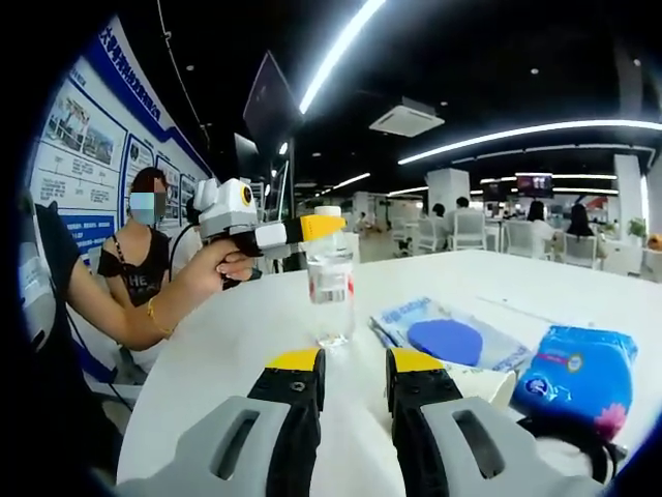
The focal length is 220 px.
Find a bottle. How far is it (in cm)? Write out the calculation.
Pixel: (329, 254)
Edge pixels: (310, 291), (353, 287)
Apparent size = √((353 − 310)² + (291 − 287)²) = 43 px
Physical size ≈ 5.7 cm
Depth = focal length × physical size / apparent size = 220 × 5.7 / 43 = 29.2 cm
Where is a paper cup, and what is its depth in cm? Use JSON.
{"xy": [490, 385], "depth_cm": 9.1}
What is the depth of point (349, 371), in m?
0.227
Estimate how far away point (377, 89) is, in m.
2.490
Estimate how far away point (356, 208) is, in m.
5.175
